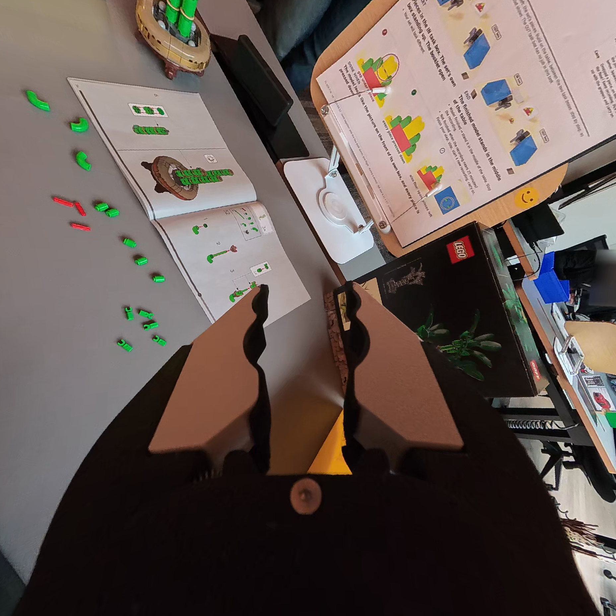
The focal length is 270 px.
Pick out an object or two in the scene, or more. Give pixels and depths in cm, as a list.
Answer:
- black set box (474, 323): 29.6 cm
- open instruction booklet (185, 185): 37.8 cm
- grey desk (43, 302): 26.5 cm

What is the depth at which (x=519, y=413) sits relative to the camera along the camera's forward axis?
6.560ft

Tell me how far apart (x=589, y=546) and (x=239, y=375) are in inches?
32.29

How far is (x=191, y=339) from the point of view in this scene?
33.7 centimetres

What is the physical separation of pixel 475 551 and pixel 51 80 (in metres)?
0.534

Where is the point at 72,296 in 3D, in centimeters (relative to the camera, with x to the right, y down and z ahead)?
(-24.3, -1.2, 27.9)

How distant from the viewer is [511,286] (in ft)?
1.012

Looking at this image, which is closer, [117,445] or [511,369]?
[117,445]

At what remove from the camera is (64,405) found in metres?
0.253

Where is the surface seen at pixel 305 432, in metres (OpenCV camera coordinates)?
(-0.003, 0.184, 0.393)

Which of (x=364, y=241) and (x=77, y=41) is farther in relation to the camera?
(x=364, y=241)

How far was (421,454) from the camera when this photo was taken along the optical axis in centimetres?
6.0

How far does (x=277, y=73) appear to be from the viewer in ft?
1.935

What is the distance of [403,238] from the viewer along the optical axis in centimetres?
41.4

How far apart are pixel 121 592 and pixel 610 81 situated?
0.529 metres

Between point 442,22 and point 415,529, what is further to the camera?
point 442,22

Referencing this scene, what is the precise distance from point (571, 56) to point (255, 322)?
18.45 inches

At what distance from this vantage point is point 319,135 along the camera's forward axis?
1858 millimetres
